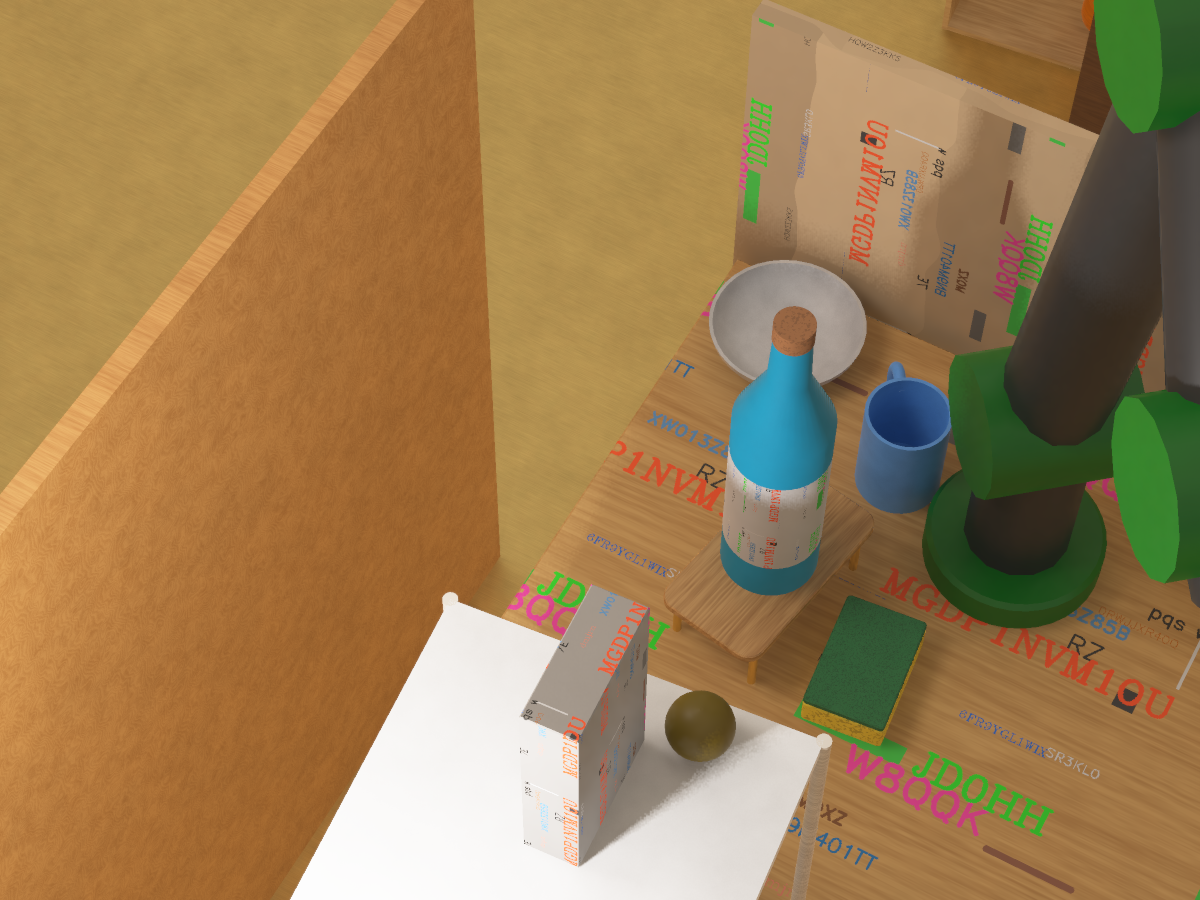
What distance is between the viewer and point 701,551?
2.079m

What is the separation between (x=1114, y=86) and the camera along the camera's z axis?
153.0cm

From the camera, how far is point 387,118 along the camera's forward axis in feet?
7.158

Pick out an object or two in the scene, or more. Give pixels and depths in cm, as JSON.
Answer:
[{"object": "box", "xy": [584, 724], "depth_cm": 154.4}, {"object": "bowl", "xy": [773, 291], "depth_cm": 227.7}]

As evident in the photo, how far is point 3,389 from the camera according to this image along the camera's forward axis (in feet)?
10.202

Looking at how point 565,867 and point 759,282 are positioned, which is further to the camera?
point 759,282

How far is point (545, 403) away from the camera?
3.103m

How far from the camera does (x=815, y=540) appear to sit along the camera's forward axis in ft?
6.627

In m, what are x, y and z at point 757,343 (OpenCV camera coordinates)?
(0.132, -0.089, 2.257)

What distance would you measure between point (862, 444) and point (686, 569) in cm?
18.4

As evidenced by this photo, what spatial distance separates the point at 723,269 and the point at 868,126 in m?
1.101

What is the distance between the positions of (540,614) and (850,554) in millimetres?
248

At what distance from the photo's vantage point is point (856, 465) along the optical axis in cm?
217.6

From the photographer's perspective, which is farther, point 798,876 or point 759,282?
point 759,282

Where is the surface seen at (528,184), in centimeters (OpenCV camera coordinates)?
(-8.7, -32.4, 328.1)

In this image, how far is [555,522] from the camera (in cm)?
301.5

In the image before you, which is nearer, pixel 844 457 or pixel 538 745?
pixel 538 745

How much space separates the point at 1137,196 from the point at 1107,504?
0.603 metres
